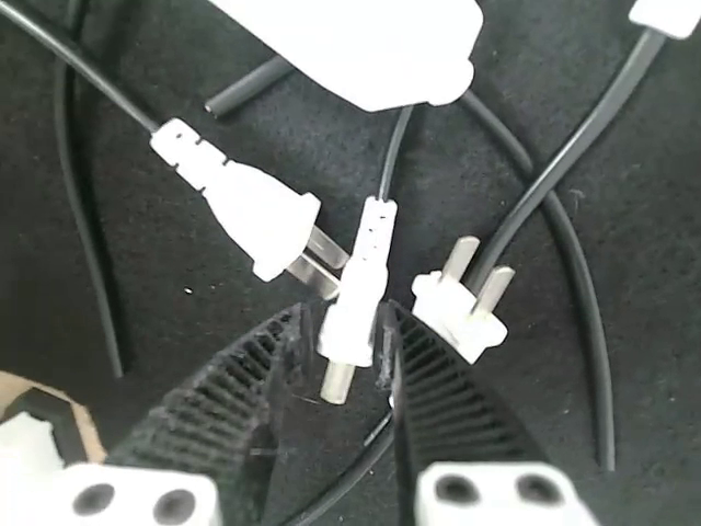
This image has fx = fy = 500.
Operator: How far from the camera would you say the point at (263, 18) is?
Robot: It's roughly 9cm from the lens.
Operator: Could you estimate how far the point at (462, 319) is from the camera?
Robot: About 12cm.
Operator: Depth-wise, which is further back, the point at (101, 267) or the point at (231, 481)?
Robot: That would be the point at (101, 267).
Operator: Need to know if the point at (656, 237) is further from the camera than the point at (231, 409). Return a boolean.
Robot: true
